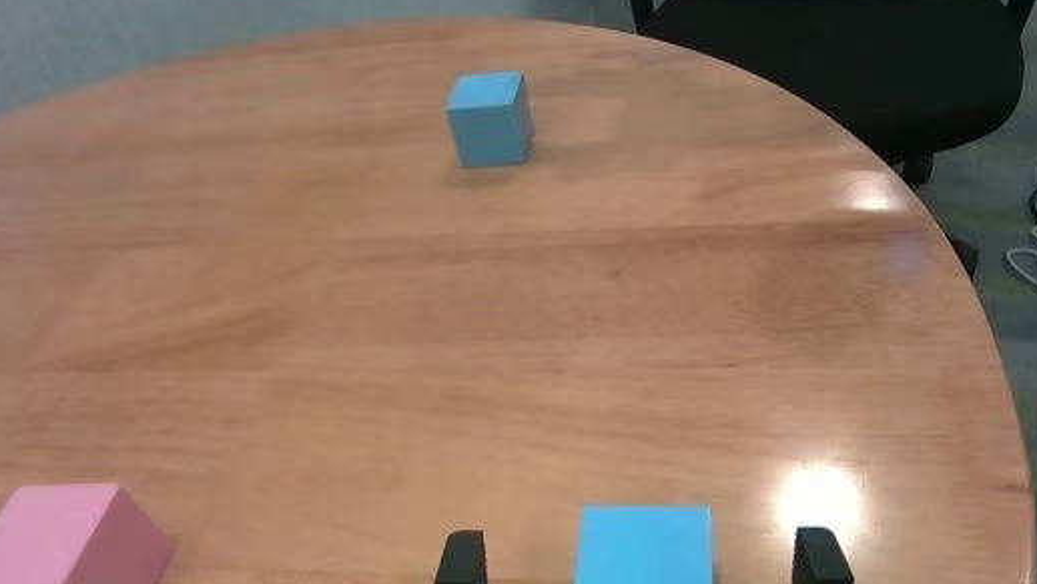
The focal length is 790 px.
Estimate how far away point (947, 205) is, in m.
1.499
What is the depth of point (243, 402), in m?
0.262
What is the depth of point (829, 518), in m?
0.202
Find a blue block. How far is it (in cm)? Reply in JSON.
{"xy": [490, 117], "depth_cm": 33.6}
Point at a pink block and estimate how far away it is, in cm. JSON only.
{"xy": [67, 566], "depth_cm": 18.5}
